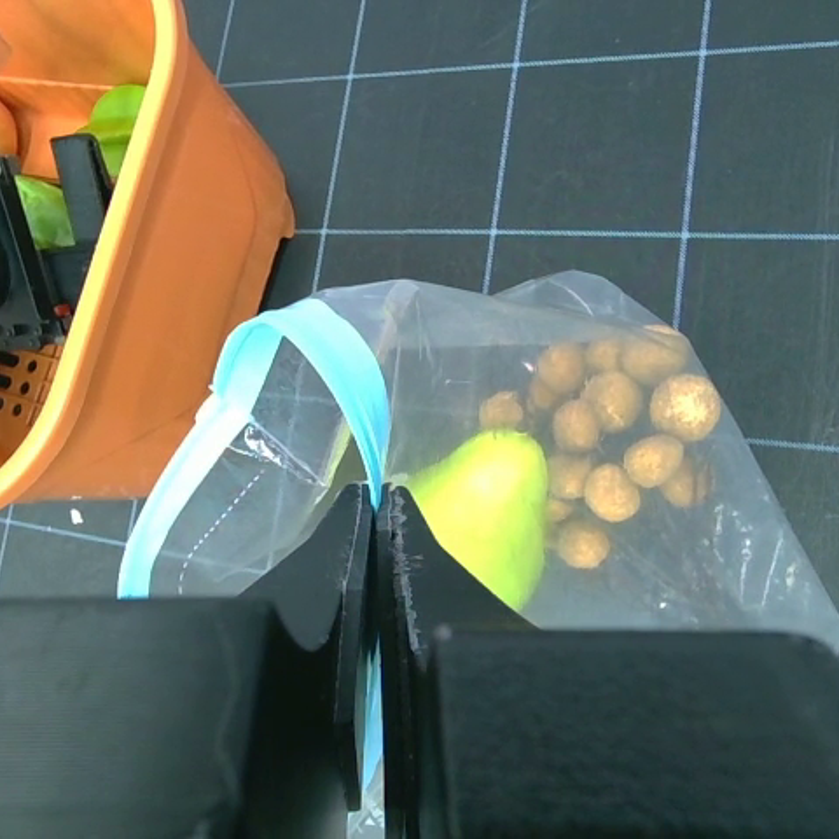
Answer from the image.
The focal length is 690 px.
The green toy pear at pixel <483, 497> is located 123 millimeters from the end effector's fingertips.
To be level with the basket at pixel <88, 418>, the gripper must still advance 103 millimeters.
The TCP must translate sideways to align with the basket, by 125 millimeters to the left.
